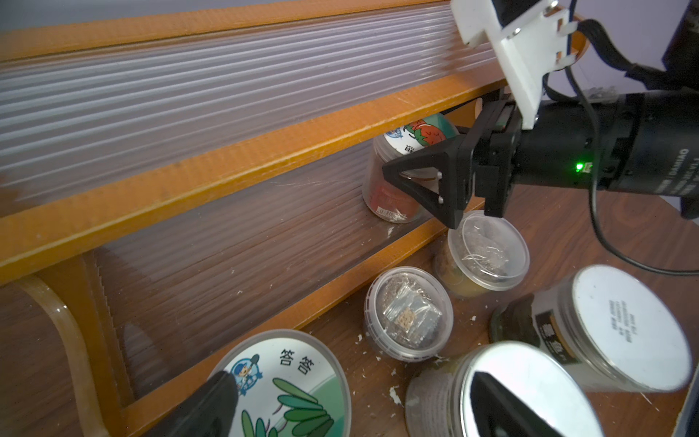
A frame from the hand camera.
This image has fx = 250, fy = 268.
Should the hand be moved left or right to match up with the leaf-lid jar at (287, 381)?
left
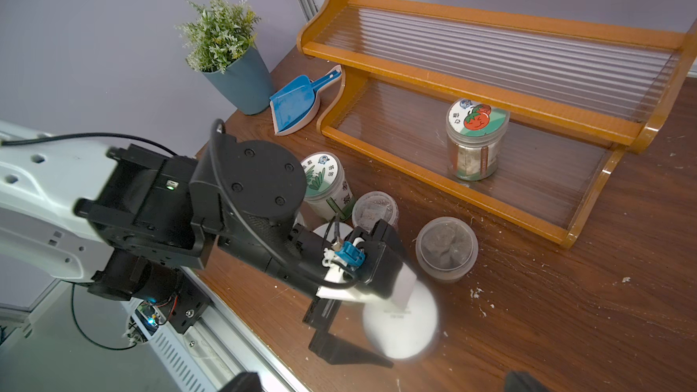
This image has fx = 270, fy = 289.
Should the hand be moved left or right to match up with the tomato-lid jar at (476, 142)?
right
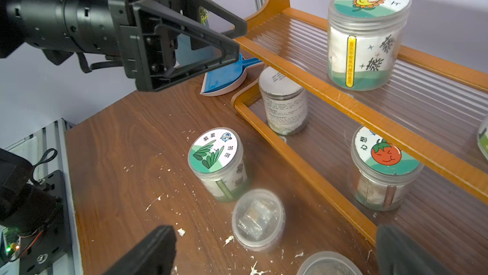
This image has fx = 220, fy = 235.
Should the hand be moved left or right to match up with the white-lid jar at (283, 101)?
right
